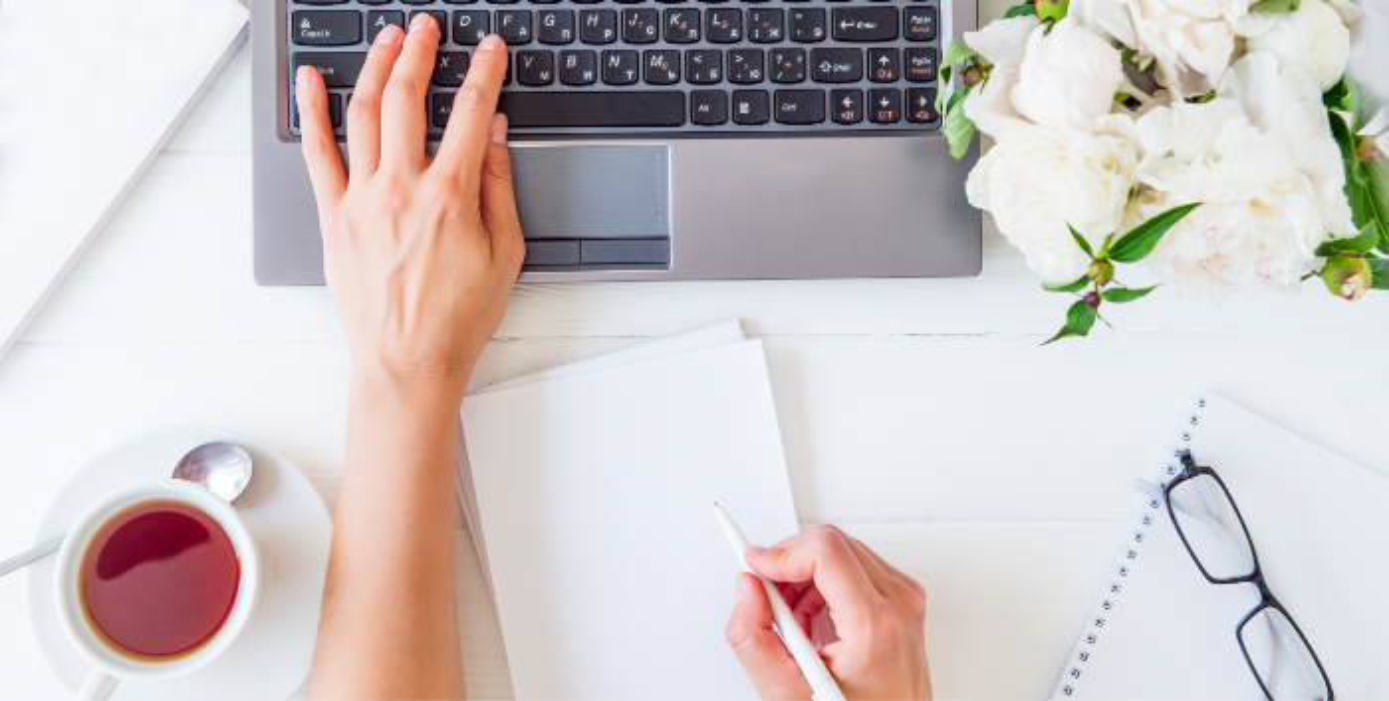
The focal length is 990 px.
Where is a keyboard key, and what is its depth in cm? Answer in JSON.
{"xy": [594, 108], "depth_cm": 43.5}
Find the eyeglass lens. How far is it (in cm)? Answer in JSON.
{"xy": [1211, 527], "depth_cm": 47.5}
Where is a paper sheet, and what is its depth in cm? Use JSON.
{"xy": [572, 370], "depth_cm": 47.3}
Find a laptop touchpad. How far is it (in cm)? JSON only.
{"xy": [594, 207], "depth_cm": 44.4}
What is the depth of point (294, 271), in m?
0.443
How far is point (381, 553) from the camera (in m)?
0.428
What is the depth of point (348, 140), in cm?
43.9
